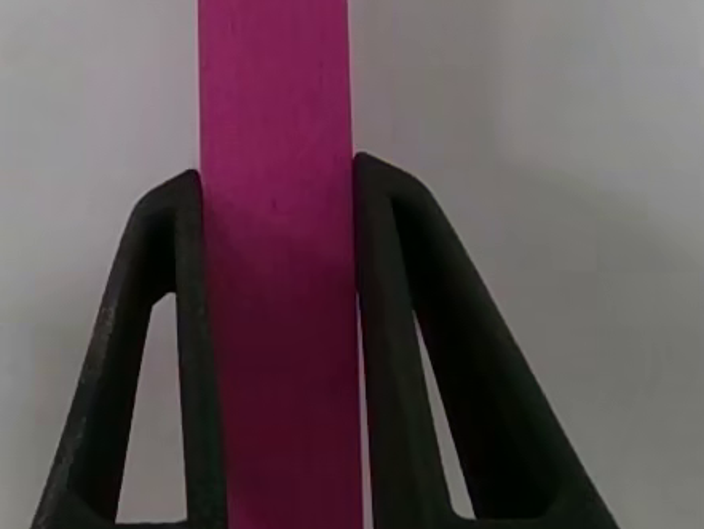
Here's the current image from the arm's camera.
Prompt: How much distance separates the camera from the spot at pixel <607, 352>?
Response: 14.9 cm

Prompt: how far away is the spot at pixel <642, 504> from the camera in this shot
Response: 14.7 cm

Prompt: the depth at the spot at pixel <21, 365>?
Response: 14.3 cm

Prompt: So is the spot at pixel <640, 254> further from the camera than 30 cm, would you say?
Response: No

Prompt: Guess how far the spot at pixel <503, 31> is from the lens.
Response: 15.4 cm

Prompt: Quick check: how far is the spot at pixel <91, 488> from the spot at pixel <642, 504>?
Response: 8.4 cm

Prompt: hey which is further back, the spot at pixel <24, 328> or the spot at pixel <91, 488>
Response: The spot at pixel <24, 328>

